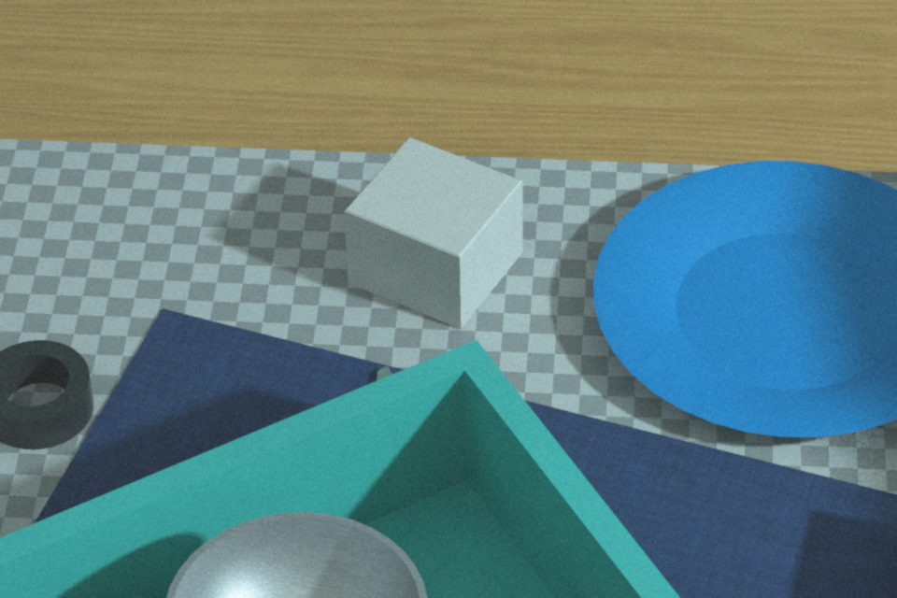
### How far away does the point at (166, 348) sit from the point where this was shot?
About 1.32m.

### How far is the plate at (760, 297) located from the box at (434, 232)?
About 0.16m.

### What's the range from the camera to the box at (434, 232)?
About 1.31m.

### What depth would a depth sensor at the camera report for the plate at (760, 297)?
About 1.34m.

